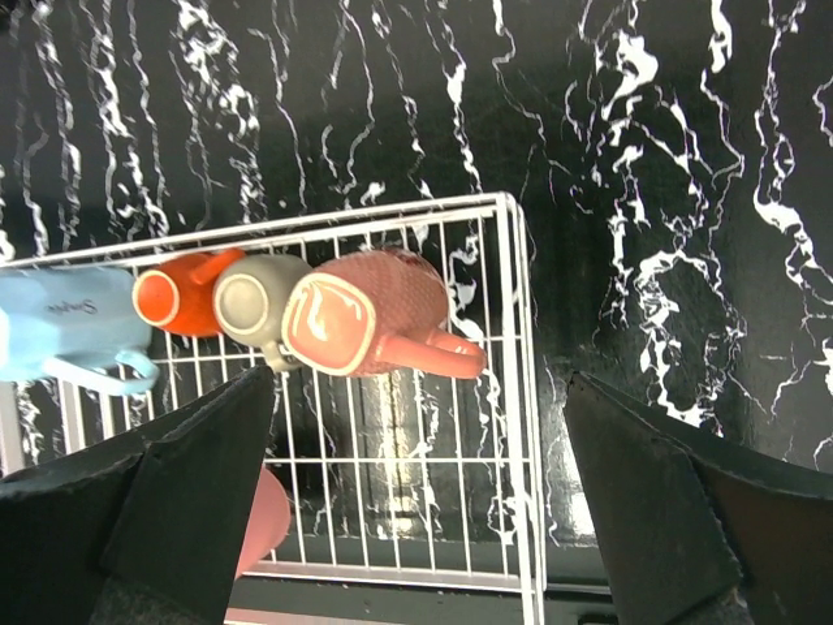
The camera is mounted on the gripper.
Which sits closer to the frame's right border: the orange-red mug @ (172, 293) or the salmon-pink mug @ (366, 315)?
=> the salmon-pink mug
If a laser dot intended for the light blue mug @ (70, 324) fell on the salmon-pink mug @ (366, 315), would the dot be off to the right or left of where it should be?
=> right
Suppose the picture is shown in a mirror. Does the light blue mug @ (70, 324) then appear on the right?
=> yes
